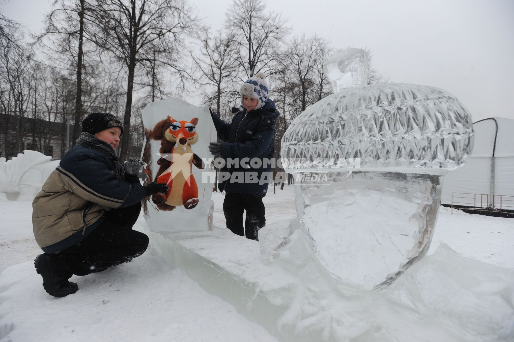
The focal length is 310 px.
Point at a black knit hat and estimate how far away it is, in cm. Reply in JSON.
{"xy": [100, 122], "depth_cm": 171.0}
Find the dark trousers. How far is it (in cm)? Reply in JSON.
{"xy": [106, 244], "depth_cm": 160.0}
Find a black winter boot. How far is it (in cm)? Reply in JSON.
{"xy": [54, 277], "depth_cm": 149.5}
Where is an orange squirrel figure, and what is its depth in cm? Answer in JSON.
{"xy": [176, 163], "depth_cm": 202.3}
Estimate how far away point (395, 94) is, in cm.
108.0
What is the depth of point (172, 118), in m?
2.054
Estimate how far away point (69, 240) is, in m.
1.494
